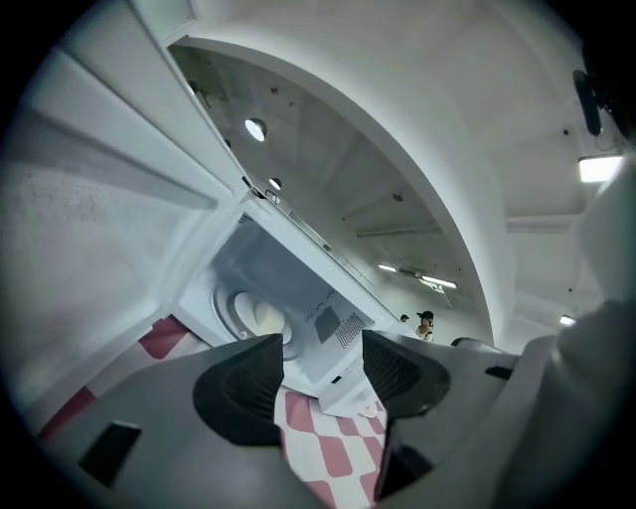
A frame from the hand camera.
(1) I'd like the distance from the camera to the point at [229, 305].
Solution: Roughly 26.9cm.
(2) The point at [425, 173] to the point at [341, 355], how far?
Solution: Roughly 146.6cm.
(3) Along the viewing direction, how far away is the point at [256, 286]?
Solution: Roughly 42.8cm.
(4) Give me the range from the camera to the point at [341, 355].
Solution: Roughly 25.2cm.
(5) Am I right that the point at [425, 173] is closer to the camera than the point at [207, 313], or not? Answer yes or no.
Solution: No.
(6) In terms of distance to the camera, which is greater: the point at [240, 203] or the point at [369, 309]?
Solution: The point at [369, 309].
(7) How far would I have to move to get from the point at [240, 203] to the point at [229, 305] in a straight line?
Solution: Roughly 21.2cm.
